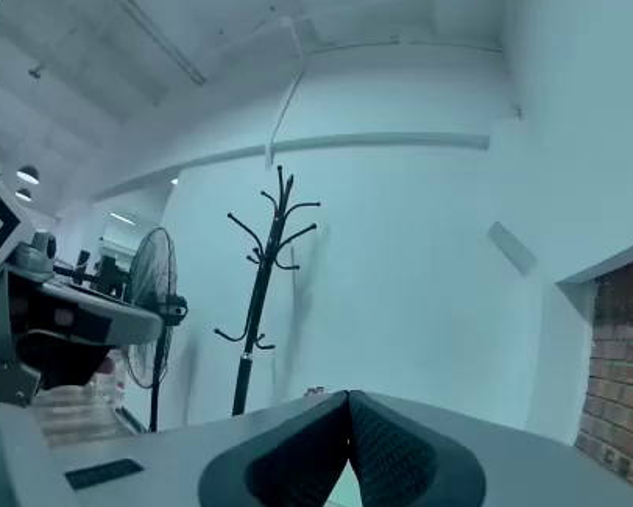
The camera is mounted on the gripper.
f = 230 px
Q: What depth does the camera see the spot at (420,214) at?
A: around 100.1 cm
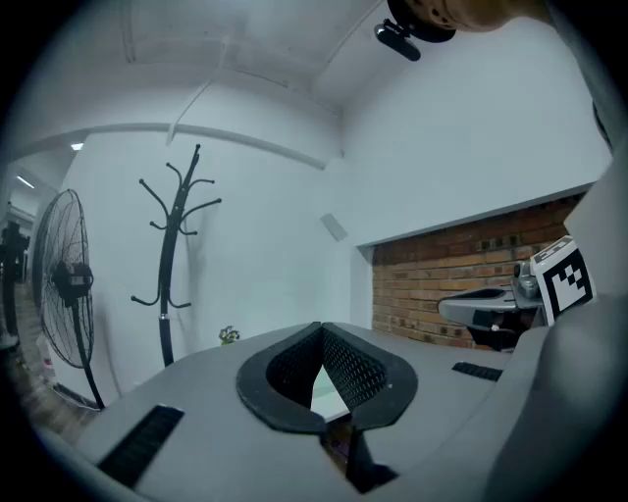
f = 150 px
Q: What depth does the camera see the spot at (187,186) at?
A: around 54.1 cm
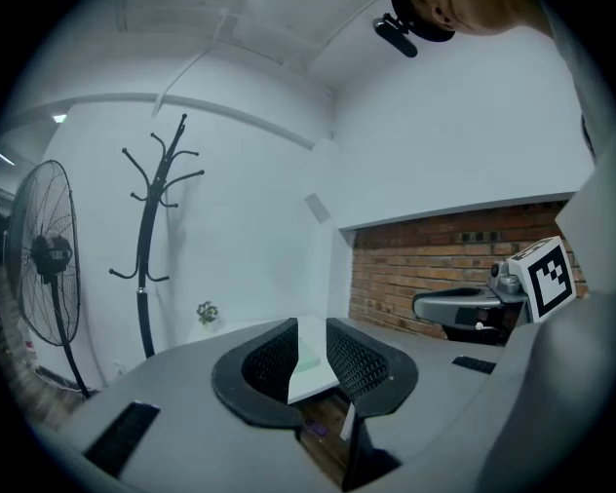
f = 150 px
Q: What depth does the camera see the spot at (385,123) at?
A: around 75.3 cm
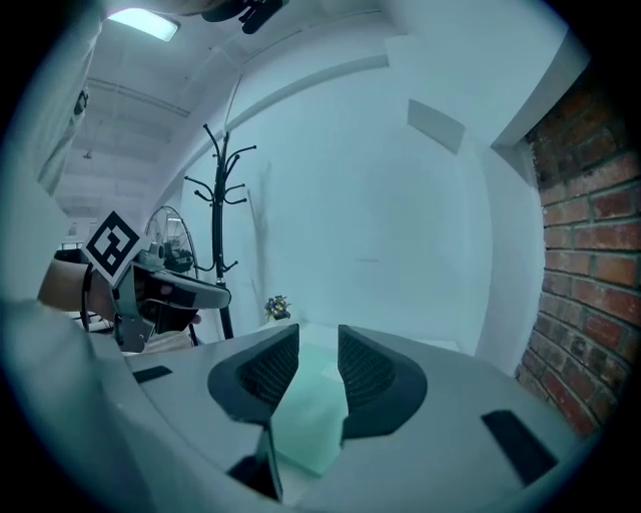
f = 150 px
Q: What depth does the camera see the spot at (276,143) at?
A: around 75.6 cm
